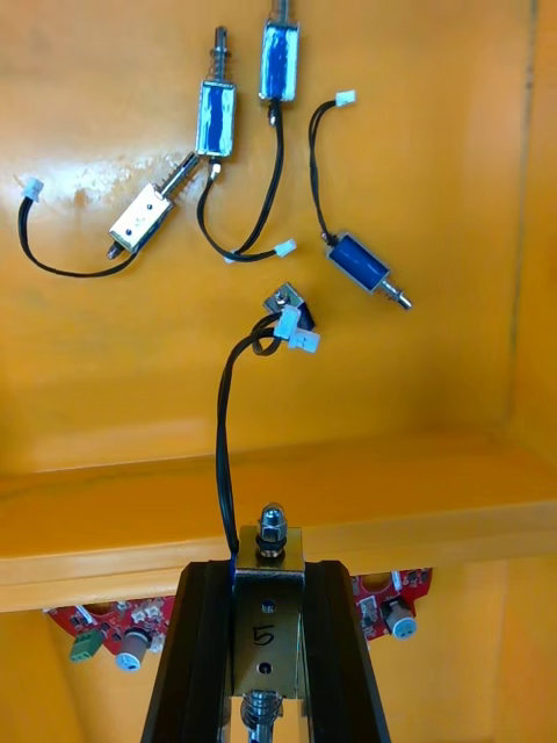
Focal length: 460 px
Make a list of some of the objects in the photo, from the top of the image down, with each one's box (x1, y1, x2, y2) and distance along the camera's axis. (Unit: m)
blue solenoid: [259, 0, 299, 102], 0.190 m
blue solenoid: [195, 27, 237, 159], 0.195 m
blue solenoid: [328, 232, 412, 310], 0.214 m
red circuit board: [352, 569, 433, 641], 0.288 m
red circuit board: [48, 597, 174, 655], 0.272 m

